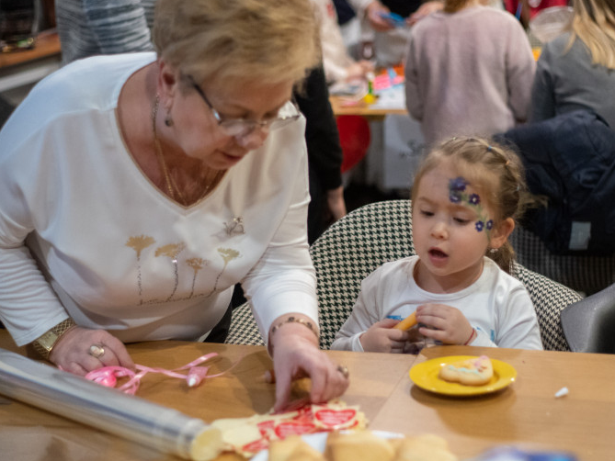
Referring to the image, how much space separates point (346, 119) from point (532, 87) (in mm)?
1369

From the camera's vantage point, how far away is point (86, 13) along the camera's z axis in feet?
7.62

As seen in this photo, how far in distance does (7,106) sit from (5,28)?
1.92 ft

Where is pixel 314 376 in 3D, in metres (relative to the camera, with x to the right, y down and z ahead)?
(0.01, 0.22, 1.31)

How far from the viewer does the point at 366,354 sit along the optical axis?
1497 millimetres

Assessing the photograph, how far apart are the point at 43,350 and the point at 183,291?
10.2 inches

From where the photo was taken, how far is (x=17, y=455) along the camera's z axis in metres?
1.20

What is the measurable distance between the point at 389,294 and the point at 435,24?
6.27 ft

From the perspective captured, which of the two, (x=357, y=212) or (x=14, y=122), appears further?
(x=357, y=212)

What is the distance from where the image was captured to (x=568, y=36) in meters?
3.11

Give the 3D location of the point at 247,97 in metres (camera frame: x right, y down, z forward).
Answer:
(-0.09, -0.19, 1.28)

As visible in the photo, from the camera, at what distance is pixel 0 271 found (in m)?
1.54

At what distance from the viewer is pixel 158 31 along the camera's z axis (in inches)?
52.6

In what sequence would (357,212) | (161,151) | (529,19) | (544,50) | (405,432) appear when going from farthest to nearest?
1. (529,19)
2. (544,50)
3. (357,212)
4. (161,151)
5. (405,432)

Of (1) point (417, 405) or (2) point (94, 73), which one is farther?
(2) point (94, 73)

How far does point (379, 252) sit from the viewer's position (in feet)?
7.07

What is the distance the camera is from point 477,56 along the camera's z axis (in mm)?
3501

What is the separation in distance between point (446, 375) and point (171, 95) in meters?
0.60

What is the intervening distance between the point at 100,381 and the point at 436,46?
250 cm

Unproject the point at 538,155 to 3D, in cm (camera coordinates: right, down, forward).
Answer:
(71, -23, 273)

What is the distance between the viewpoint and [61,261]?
155 cm

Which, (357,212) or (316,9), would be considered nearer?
(316,9)

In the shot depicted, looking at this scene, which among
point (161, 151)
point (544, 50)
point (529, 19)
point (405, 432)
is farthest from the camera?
point (529, 19)
